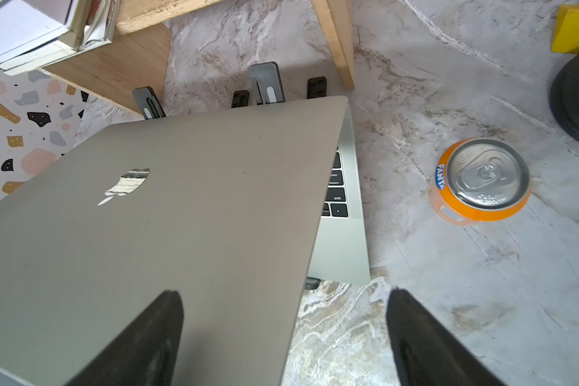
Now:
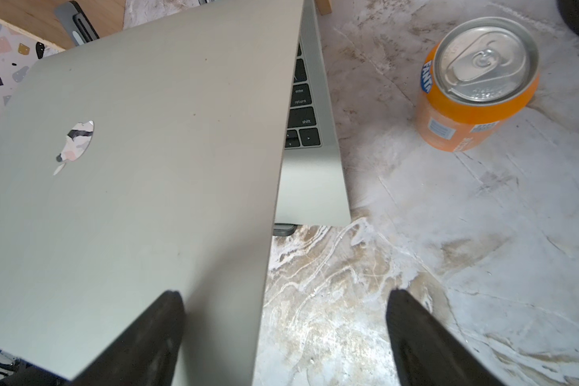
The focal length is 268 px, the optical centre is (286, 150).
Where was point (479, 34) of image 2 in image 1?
[483, 150]
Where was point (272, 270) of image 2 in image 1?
[297, 318]
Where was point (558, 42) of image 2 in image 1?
[550, 137]
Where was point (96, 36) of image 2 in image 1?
[163, 114]
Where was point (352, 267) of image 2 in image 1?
[371, 322]
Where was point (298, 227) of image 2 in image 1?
[322, 281]
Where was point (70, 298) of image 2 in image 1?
hidden
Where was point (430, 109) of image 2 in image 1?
[443, 200]
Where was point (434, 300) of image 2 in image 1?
hidden
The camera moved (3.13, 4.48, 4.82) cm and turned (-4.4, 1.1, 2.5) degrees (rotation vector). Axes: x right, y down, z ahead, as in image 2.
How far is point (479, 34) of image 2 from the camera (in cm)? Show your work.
Match in image 1: (483, 150)
Lens distortion: small, but non-square pixels can throw off triangulation
Depth: about 17.0 cm
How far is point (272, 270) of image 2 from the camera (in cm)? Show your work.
Match in image 1: (297, 318)
Lens distortion: small, but non-square pixels can throw off triangulation
Depth: about 31.2 cm
